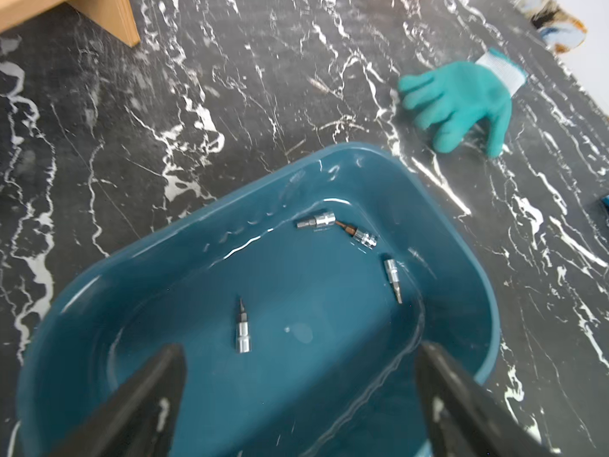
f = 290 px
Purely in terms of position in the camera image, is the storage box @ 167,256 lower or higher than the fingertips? Higher.
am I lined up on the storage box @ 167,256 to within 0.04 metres No.
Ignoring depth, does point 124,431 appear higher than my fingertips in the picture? No.
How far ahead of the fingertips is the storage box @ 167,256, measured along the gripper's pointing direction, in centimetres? About 8.2 centimetres.
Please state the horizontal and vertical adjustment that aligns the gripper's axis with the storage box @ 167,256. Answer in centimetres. 8.4 centimetres to the left, 2.5 centimetres down.
